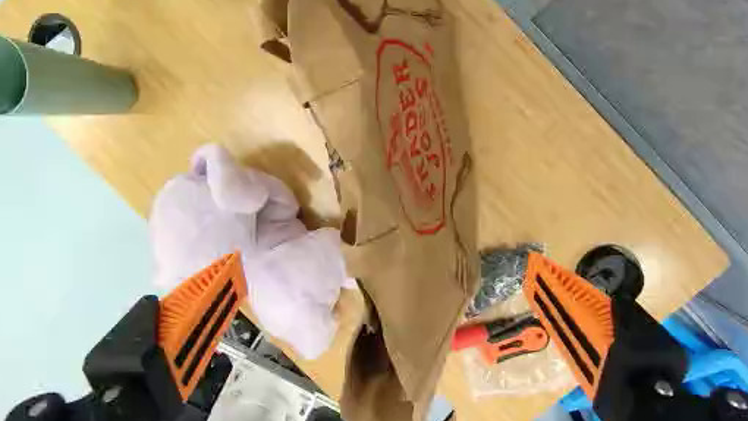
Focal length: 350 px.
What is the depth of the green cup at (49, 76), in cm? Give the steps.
True size ≈ 7.4 cm
Edge pixels: (41, 113), (56, 51)
Size in the image = √((56 − 41)² + (113 − 51)²) = 64 px
Distance = focal length × true size ÷ size in the image = 350 × 7.4 ÷ 64 = 40.5 cm
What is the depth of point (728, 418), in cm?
9.3
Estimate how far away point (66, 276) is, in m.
1.385
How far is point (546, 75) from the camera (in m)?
0.478
